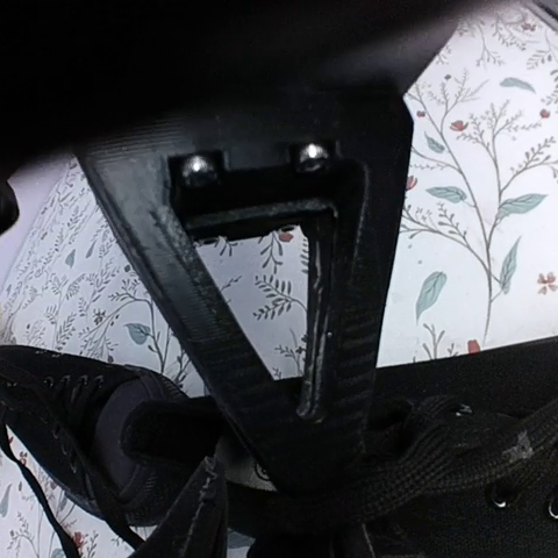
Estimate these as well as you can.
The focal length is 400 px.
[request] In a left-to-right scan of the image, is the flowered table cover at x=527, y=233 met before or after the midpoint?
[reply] After.
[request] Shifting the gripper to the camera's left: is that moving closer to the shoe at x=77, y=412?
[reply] Yes.
